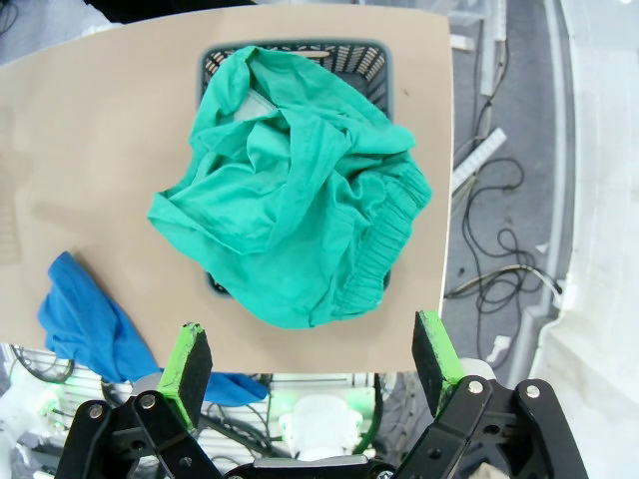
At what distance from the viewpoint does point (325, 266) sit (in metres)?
0.32

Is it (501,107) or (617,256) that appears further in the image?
(501,107)

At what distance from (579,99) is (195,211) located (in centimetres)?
169.4

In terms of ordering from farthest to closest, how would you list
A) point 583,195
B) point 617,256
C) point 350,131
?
1. point 583,195
2. point 617,256
3. point 350,131

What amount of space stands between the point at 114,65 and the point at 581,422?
5.965 feet

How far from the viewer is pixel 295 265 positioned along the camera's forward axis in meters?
0.34

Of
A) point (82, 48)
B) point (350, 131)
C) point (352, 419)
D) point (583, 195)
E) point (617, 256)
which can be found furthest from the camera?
point (583, 195)

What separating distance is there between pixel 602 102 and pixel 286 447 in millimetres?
1689

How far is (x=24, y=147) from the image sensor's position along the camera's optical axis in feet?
1.60

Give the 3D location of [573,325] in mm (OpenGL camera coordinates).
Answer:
(1147, -348, -1336)

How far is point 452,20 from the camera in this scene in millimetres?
1243

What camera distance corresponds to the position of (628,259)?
3.327 feet

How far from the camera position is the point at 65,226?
0.53 metres

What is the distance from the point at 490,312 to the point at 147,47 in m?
1.64

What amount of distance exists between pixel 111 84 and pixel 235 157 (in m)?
0.36

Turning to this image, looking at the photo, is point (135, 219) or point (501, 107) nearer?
point (135, 219)

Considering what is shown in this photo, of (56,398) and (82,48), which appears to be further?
(56,398)

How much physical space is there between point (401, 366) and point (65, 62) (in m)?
0.80

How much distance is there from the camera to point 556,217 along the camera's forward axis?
144.6cm

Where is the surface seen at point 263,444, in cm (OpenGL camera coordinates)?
(-13.5, -46.8, -77.8)

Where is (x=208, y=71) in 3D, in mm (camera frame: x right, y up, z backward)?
(-131, 209, -381)

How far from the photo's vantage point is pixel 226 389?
692mm

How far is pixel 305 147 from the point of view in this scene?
25.4cm
